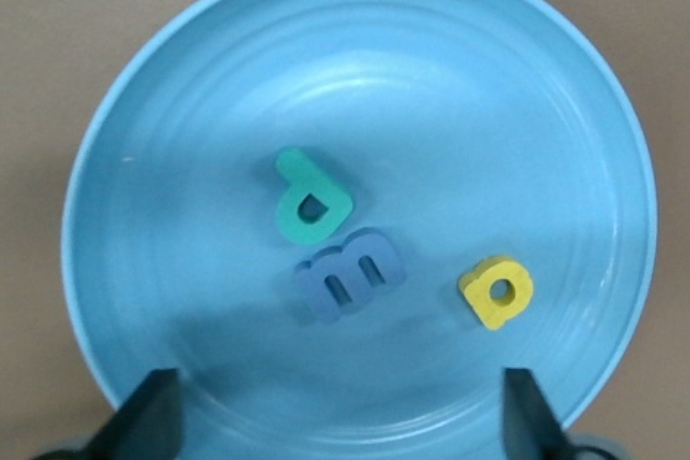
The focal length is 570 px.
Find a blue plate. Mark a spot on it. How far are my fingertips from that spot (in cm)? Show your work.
Where the fingertips would meet: pixel (343, 383), depth ~ 16.4 cm
Blue plate: pixel (389, 43), depth ~ 19.2 cm
Ahead = object depth - fingertip depth = 19.2 - 16.4 = 2.8 cm
Right of the fingertips ~ 1.4 cm
Down from the fingertips ~ -10.4 cm
Total distance = sqrt(ahead**2 + right**2 + down**2) = sqrt(2.8**2 + 1.4**2 + (-10.4)**2) = 10.9 cm
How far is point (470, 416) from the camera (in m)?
0.219
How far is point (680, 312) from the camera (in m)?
0.241
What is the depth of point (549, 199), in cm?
21.1
